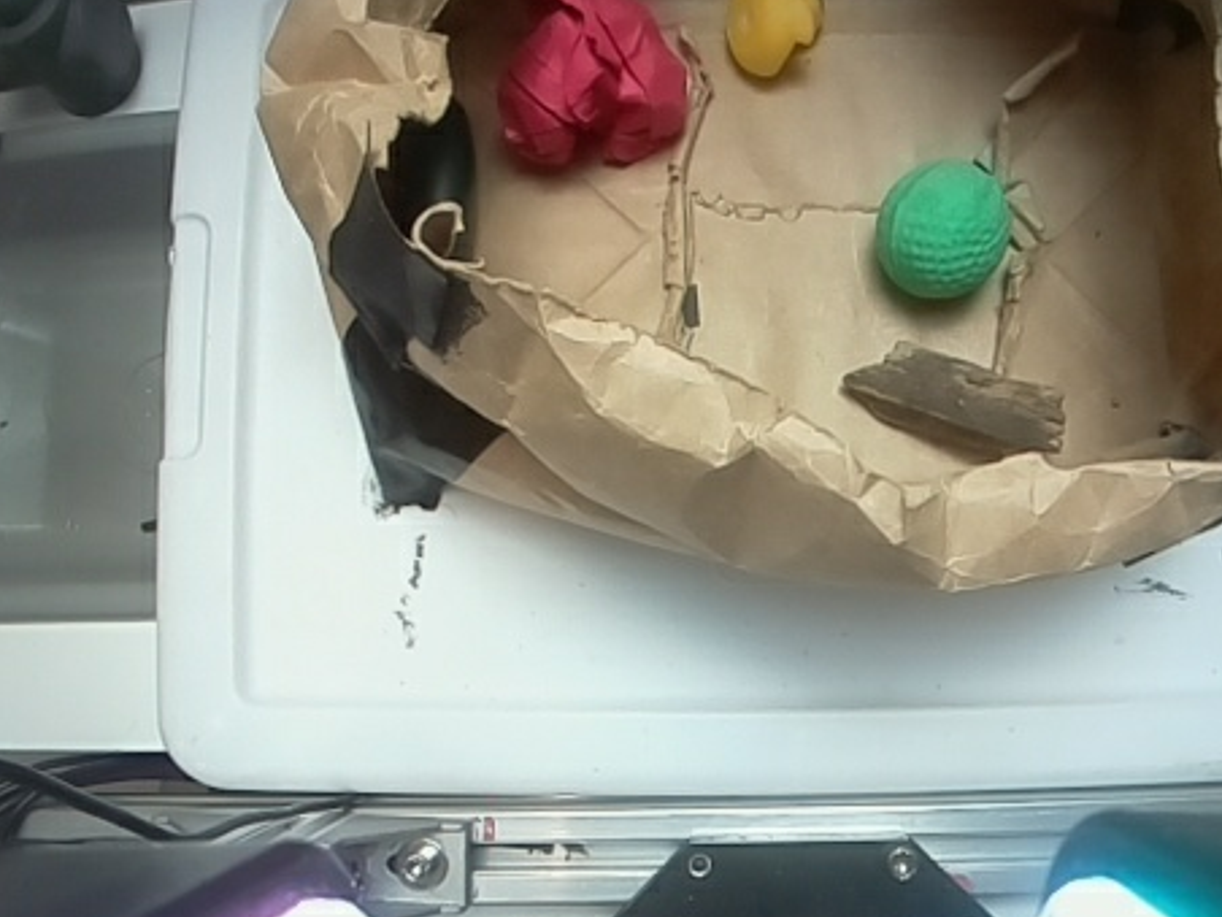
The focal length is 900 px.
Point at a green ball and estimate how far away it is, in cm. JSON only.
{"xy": [944, 228], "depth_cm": 25.9}
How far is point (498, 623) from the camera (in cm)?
28.6
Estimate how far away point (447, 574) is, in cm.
28.7
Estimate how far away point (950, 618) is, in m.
0.282
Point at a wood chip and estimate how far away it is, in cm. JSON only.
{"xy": [955, 401], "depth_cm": 27.2}
